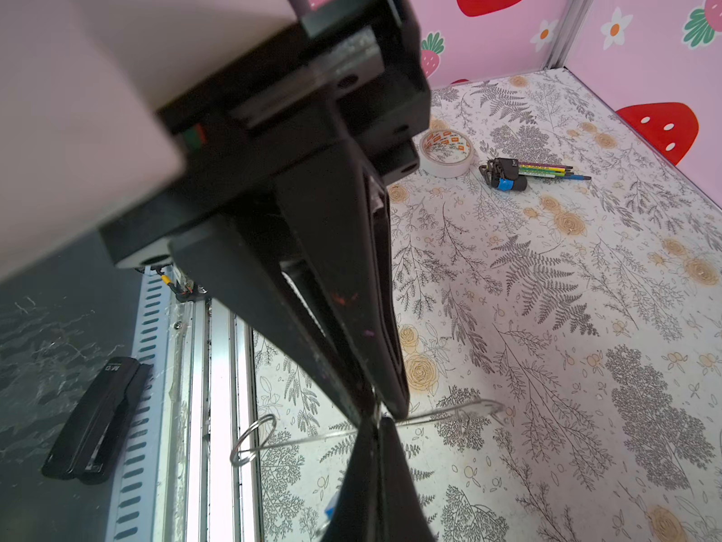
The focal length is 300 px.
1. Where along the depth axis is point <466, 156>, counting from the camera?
Approx. 487 millimeters.
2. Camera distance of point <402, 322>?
Approx. 376 millimeters.
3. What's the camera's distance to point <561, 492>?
Approx. 284 millimeters.
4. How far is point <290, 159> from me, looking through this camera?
Approx. 71 millimeters.
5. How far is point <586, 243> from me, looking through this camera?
Approx. 417 millimeters.
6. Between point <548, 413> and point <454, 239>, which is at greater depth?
Point <454, 239>.
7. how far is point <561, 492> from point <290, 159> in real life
Approx. 371 millimeters.
